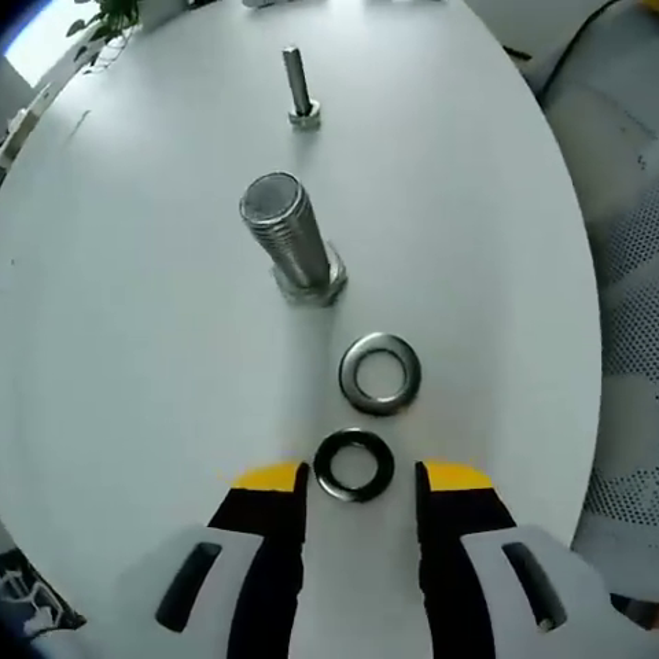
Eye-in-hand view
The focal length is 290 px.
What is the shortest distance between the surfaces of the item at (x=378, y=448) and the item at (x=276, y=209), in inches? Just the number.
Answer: 2.2
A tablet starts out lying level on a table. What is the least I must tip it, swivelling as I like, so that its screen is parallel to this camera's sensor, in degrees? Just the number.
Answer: 10
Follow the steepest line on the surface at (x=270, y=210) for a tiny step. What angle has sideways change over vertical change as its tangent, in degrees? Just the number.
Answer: 86
